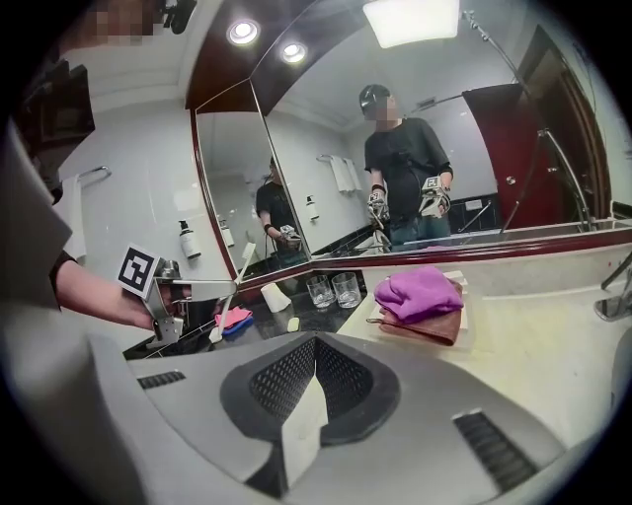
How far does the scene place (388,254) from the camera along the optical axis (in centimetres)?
39.4

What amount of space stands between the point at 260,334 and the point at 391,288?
42.4cm

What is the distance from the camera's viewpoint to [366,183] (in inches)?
63.68

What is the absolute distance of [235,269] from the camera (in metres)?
0.66

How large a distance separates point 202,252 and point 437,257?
2.785 ft

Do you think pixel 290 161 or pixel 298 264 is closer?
pixel 298 264

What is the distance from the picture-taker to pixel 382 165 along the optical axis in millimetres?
828

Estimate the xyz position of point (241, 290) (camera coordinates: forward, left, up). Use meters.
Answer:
(0.669, 0.373, -0.172)

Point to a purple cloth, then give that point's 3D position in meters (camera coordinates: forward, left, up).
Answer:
[420, 293], at (0.228, -0.181, -0.067)

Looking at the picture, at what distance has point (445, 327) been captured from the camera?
175mm

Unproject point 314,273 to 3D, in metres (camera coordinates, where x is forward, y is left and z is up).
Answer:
(0.632, 0.014, -0.079)

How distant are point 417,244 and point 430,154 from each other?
0.56m

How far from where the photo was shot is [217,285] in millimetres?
213

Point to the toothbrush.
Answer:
[226, 315]

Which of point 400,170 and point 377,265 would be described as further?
point 400,170

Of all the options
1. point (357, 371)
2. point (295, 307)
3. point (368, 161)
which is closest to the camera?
point (357, 371)

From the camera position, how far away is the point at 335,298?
0.53m

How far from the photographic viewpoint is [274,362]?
61 mm

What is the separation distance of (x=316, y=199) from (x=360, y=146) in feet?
3.47
